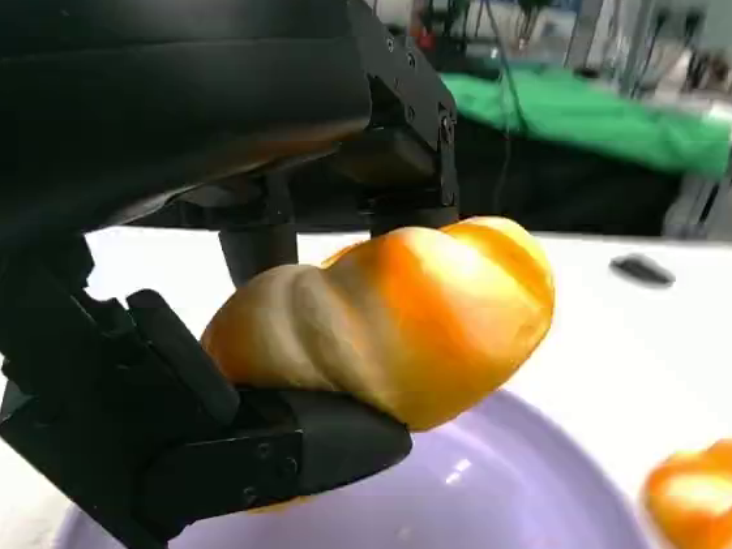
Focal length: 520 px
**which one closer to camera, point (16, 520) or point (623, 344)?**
Point (16, 520).

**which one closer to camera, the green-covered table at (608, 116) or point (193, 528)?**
Point (193, 528).

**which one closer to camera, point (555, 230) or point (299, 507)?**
Point (299, 507).

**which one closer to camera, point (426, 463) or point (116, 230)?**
Point (426, 463).

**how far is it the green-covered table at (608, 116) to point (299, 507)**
My estimate is 745 mm.

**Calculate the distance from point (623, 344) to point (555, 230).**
My estimate is 429 mm.

